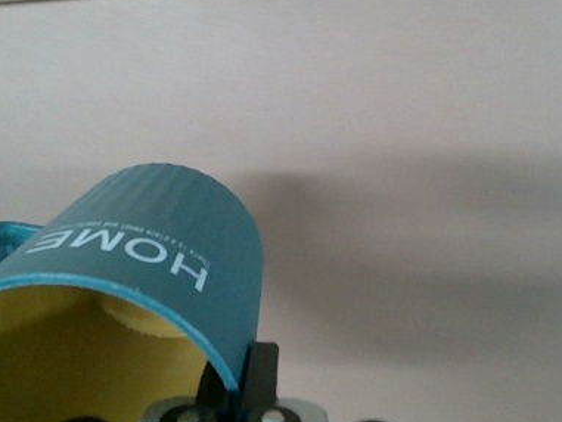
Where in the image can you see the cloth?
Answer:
Not in the image.
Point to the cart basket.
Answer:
No cart basket in this image.
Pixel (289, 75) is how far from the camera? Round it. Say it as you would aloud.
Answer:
Thirty centimetres.
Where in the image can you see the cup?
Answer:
(142, 256)
